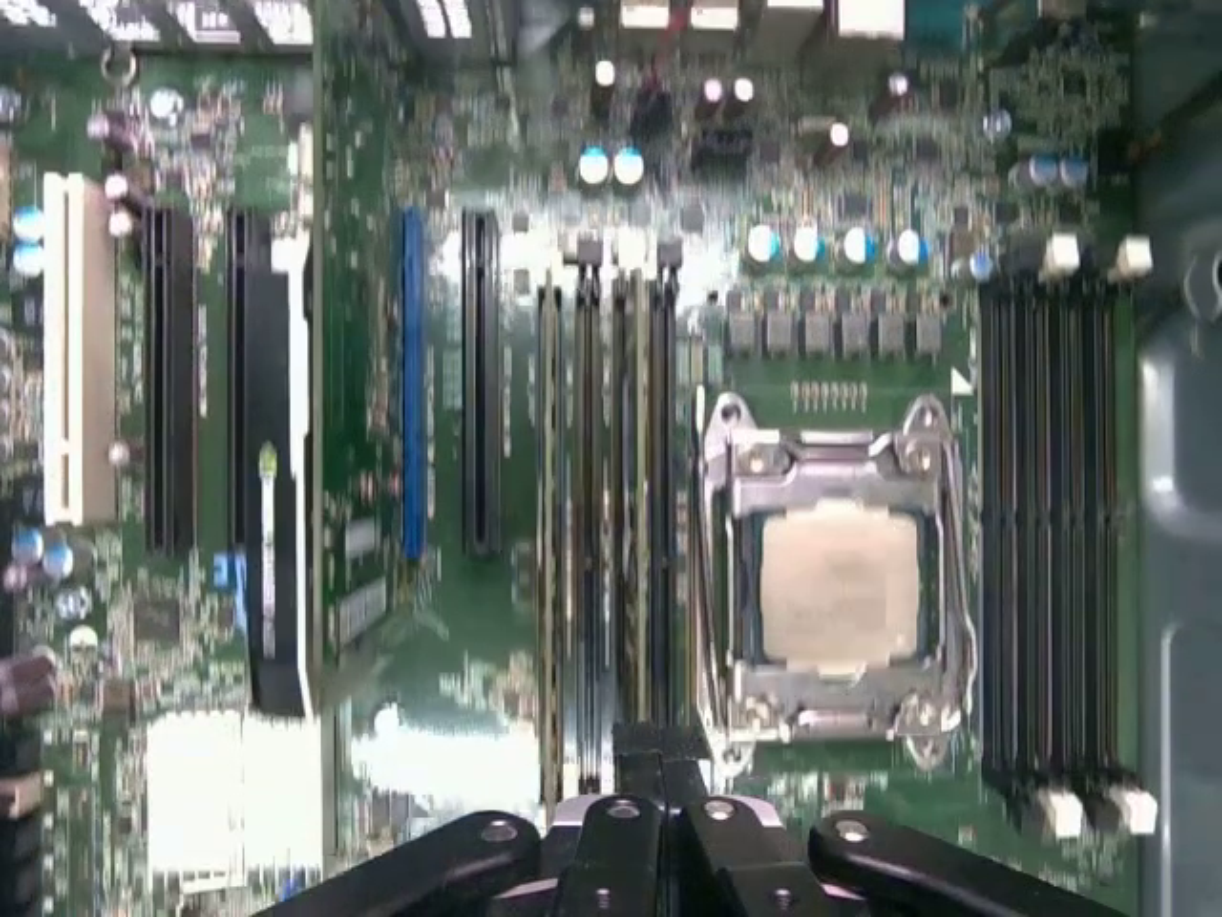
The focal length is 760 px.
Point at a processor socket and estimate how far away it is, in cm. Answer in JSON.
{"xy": [837, 585], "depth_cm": 20.3}
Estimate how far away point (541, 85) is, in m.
0.21
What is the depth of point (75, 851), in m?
0.20
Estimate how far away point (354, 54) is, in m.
0.15
